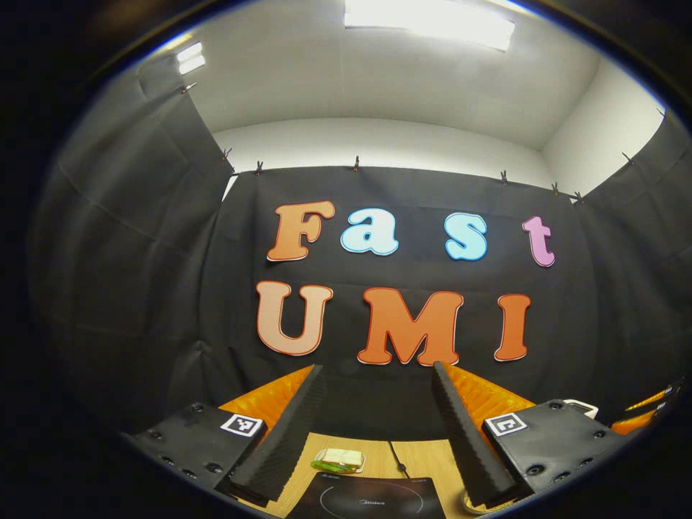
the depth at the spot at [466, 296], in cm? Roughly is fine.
72 cm
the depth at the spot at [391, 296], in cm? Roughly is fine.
76 cm
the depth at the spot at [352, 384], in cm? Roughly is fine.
68 cm
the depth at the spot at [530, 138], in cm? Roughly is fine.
155 cm
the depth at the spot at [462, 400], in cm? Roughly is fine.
8 cm
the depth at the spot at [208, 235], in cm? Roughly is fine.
93 cm
